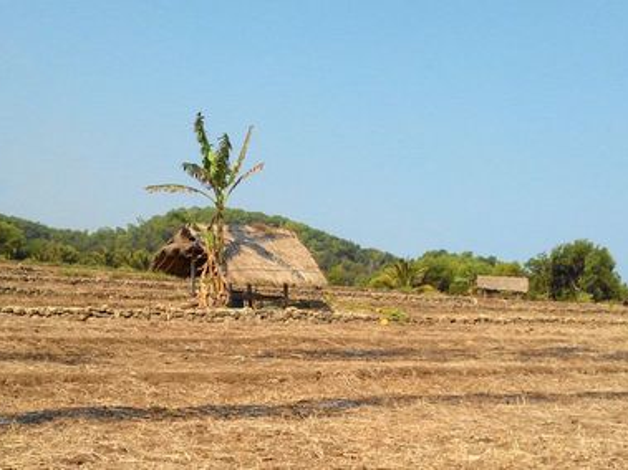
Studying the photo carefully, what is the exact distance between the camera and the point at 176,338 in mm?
14927

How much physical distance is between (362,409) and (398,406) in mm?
531

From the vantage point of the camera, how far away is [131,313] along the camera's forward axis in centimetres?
1765

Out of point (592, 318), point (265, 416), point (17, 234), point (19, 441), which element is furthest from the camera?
point (17, 234)

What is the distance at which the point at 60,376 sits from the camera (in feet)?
32.0

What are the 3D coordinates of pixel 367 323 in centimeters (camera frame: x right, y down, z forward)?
(136, 227, 2084)

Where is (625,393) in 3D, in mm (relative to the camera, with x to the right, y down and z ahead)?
(4555, 2314, 11891)

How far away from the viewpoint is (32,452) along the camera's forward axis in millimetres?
6578

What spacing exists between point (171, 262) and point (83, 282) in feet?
16.6

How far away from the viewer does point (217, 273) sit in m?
21.5

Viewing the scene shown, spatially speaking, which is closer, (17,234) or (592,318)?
(592,318)

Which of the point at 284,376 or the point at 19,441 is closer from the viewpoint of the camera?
the point at 19,441

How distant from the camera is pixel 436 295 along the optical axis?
38.7 metres

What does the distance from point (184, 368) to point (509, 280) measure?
35.9 meters

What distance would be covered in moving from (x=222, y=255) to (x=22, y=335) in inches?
351

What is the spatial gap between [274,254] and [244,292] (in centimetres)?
238

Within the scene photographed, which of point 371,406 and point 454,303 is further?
point 454,303

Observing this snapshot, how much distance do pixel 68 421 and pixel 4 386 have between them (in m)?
1.71

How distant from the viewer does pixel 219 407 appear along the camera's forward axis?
8.92 meters

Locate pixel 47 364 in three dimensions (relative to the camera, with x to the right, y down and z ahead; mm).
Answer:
(-3515, 1714, 10752)

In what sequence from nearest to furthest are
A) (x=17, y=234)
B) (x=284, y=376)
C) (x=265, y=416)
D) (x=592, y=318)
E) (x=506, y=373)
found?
(x=265, y=416) < (x=284, y=376) < (x=506, y=373) < (x=592, y=318) < (x=17, y=234)

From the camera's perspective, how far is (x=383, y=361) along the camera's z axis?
1330cm

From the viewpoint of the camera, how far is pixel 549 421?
9268mm
